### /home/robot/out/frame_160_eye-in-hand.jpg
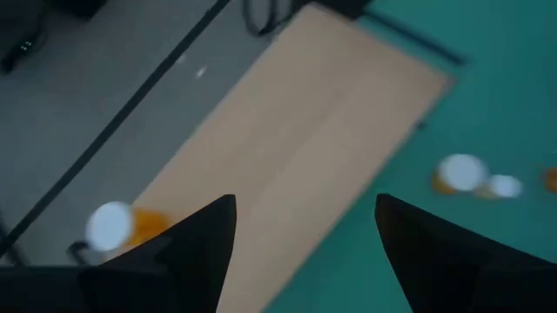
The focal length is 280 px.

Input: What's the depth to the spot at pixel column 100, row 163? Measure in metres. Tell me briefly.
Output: It's roughly 1.62 m from the lens.
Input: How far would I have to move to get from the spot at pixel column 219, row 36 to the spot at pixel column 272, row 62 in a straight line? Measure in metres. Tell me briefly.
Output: I get 1.49 m.
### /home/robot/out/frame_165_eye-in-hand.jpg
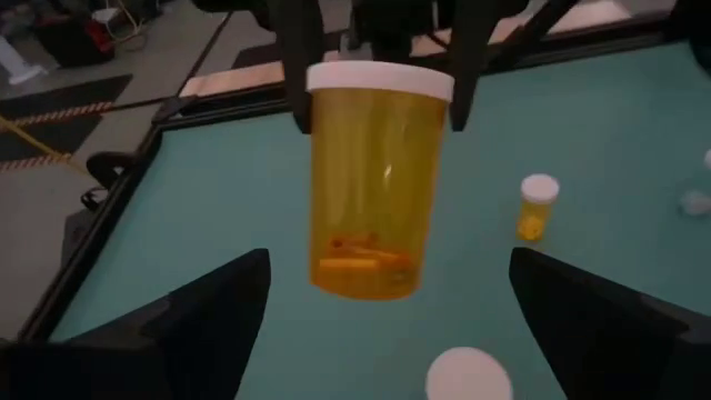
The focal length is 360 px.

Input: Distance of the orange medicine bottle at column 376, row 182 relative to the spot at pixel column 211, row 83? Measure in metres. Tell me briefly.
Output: About 0.63 m.
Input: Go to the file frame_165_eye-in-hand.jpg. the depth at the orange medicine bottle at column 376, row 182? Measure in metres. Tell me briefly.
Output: Roughly 0.10 m.
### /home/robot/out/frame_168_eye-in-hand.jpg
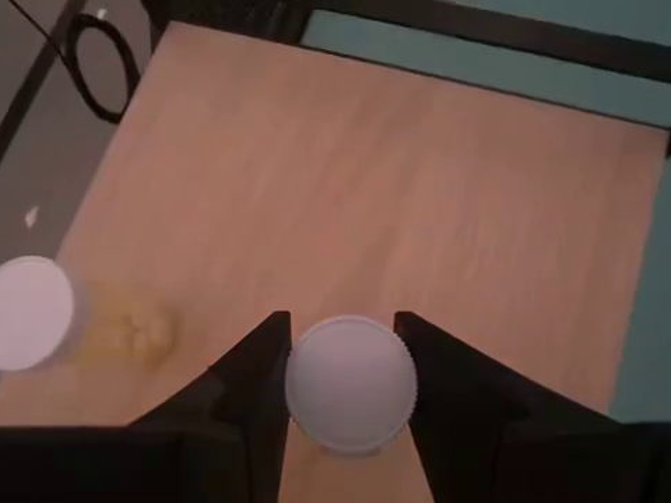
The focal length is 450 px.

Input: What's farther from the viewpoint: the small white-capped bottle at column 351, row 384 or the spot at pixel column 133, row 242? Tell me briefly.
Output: The spot at pixel column 133, row 242 is deeper.
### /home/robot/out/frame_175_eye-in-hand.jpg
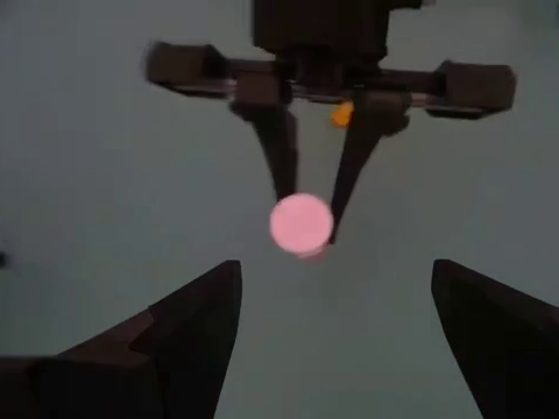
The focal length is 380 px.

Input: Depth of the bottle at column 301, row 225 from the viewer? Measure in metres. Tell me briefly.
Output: Maybe 0.14 m.
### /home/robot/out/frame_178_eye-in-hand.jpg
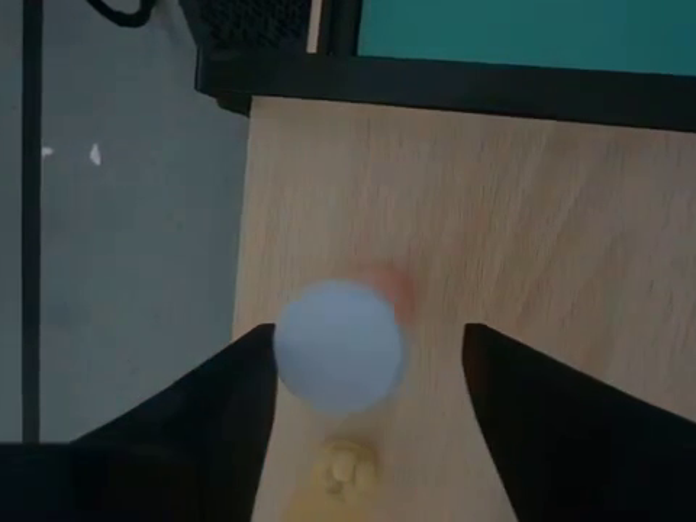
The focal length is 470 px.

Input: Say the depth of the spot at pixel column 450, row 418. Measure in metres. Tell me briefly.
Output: Looks like 0.15 m.
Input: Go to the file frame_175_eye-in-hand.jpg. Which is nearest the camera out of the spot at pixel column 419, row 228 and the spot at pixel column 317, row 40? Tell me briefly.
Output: the spot at pixel column 317, row 40
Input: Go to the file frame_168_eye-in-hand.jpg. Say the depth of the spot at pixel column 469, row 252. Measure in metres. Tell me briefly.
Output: 0.15 m.
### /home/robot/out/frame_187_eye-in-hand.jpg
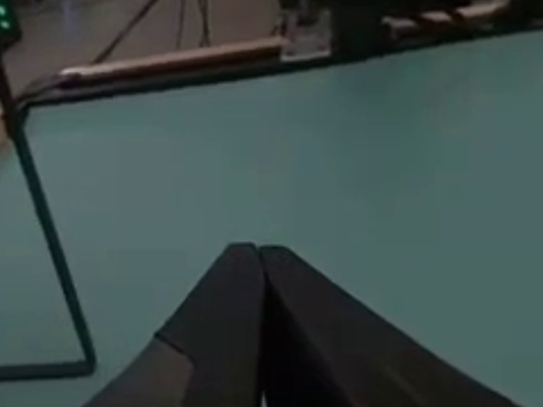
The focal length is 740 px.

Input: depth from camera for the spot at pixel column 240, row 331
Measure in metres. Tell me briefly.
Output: I'd say 0.08 m.
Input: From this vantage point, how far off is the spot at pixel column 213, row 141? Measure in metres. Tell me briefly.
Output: Approximately 0.62 m.
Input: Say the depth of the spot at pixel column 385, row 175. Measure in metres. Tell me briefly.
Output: 0.51 m.
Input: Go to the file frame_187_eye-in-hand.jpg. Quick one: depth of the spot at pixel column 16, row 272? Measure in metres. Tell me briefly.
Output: Looks like 0.48 m.
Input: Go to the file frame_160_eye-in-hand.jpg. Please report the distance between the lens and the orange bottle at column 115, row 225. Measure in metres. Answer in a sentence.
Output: The camera is 0.26 m from the orange bottle at column 115, row 225.
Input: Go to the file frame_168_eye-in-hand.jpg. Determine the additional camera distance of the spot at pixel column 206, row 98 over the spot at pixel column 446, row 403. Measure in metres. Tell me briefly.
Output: 0.10 m.
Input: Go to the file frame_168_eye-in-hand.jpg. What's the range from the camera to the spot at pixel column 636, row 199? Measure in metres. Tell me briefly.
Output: I'd estimate 0.15 m.
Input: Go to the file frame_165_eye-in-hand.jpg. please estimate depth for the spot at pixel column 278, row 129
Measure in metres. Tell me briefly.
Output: I'd estimate 0.50 m.
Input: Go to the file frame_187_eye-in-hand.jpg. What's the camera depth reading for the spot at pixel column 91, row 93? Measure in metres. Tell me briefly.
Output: It's 0.79 m away.
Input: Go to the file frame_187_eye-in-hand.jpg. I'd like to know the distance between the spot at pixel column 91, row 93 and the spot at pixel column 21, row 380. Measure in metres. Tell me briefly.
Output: Around 0.47 m, point to point.
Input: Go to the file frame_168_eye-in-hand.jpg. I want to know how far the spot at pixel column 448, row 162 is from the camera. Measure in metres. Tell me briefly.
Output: Approximately 0.16 m.
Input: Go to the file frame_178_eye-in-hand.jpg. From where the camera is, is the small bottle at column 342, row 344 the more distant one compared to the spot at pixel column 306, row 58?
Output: No
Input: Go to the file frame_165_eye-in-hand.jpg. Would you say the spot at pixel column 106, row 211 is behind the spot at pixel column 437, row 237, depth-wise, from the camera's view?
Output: Yes
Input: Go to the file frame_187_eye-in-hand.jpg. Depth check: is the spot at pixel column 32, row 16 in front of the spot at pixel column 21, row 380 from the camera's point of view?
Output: No
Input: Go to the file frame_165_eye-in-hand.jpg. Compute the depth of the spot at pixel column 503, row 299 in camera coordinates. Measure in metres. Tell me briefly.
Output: Roughly 0.29 m.
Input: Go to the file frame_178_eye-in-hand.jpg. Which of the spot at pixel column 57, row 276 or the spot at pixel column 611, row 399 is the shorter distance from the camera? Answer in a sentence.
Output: The spot at pixel column 611, row 399 is the nearer one.
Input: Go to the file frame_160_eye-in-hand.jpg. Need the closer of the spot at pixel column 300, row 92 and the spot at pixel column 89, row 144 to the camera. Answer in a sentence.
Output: The spot at pixel column 300, row 92 is closer to the camera.
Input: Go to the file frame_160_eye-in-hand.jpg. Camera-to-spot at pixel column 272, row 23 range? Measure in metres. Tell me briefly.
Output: Estimated at 1.60 m.
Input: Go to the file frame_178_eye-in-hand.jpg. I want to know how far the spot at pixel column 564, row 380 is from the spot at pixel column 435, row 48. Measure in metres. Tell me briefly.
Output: approx 0.24 m
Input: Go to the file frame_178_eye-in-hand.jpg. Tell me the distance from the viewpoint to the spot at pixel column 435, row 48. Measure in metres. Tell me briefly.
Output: It's roughly 0.27 m from the lens.
